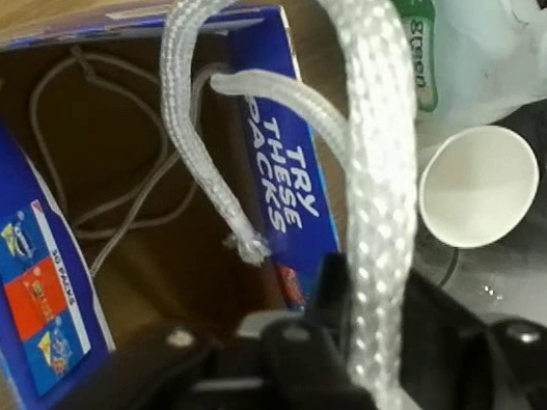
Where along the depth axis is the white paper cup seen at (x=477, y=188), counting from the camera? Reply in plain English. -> From the lens, the white paper cup seen at (x=477, y=188) is about 567 millimeters away.
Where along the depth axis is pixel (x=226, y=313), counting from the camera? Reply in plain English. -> From the lens, pixel (x=226, y=313) is about 609 millimeters away.
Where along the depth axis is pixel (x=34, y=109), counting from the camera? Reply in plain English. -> From the lens, pixel (x=34, y=109) is about 515 millimeters away.
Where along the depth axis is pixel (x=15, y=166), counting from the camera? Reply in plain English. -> From the lens, pixel (x=15, y=166) is about 360 millimeters away.
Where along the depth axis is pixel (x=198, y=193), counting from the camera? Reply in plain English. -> From the lens, pixel (x=198, y=193) is about 574 millimeters away.
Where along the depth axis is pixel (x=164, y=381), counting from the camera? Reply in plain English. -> From the lens, pixel (x=164, y=381) is about 112 millimeters away.
